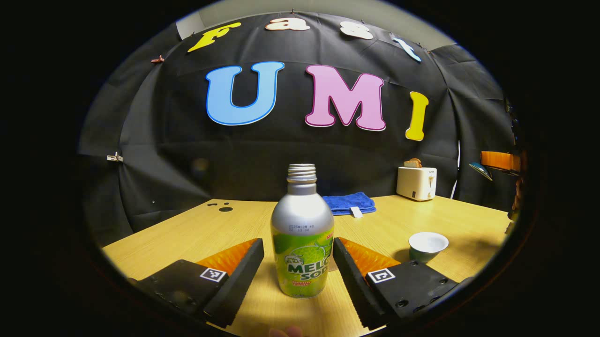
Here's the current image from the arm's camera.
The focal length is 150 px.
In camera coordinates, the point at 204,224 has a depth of 0.33 metres.
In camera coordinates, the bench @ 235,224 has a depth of 0.36 metres.
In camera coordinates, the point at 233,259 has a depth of 0.09 metres.
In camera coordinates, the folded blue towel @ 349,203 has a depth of 0.49 metres.
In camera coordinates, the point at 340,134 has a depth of 0.54 metres.
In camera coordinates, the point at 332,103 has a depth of 0.51 metres.
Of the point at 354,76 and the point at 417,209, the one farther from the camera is the point at 354,76.
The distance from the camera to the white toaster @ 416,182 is 0.49 metres.
